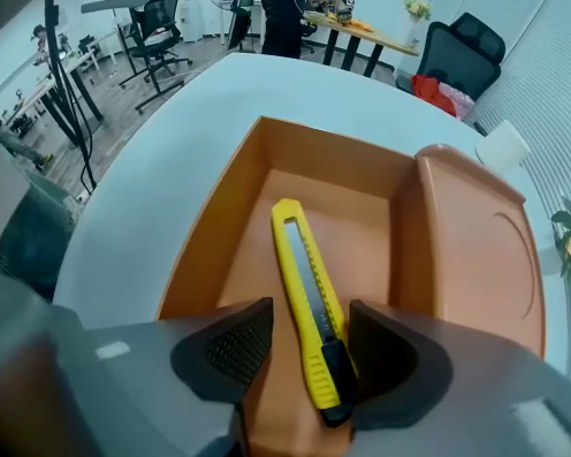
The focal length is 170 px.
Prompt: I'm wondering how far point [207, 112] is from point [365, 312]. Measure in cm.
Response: 26.7

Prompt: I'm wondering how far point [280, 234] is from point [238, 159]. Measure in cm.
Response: 5.7

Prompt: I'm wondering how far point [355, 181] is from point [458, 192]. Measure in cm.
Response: 8.3

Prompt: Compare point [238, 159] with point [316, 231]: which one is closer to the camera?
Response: point [238, 159]

